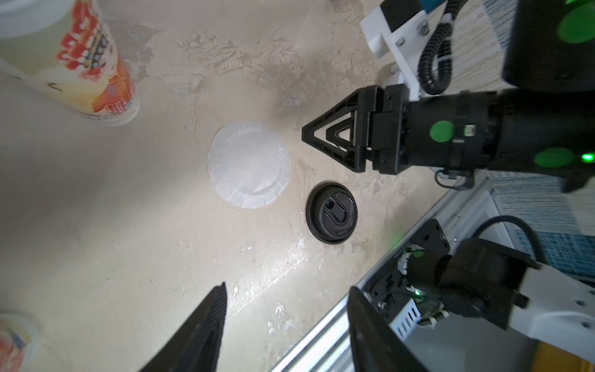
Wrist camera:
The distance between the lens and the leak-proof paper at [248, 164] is 290 millimeters.
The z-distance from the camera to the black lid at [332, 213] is 314 millimeters.
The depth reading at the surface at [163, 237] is 245 millimeters.
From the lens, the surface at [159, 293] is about 237 millimeters away.
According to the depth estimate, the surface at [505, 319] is 226 millimeters from the camera.
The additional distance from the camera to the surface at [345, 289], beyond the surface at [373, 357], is 249 millimeters.
